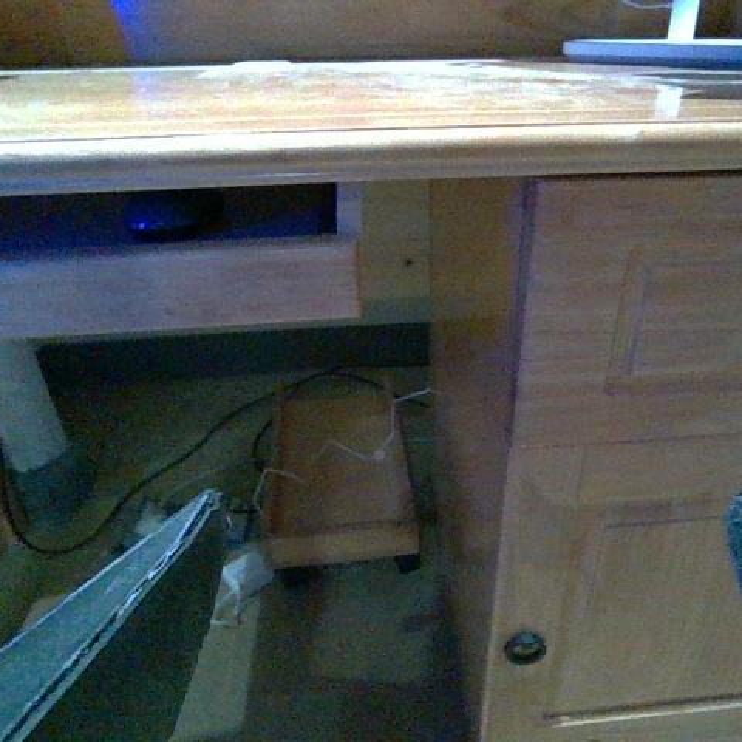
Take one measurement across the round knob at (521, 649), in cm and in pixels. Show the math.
Physical size ≈ 4.0 cm
Opposite edges: (508, 656), (544, 638)
Apparent size = sqrt((544 - 508)^2 + (656 - 638)^2) = 40 px
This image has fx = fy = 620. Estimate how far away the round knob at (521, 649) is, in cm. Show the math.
Distance = focal length * physical size / apparent size = 620 * 4.0 / 40 = 62.0 cm
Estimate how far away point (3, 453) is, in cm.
120.4
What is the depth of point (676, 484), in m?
0.484
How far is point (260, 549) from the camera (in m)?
1.199
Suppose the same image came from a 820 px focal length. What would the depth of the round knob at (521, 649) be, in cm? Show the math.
Distance = focal length * physical size / apparent size = 820 * 4.0 / 40 = 82.0 cm
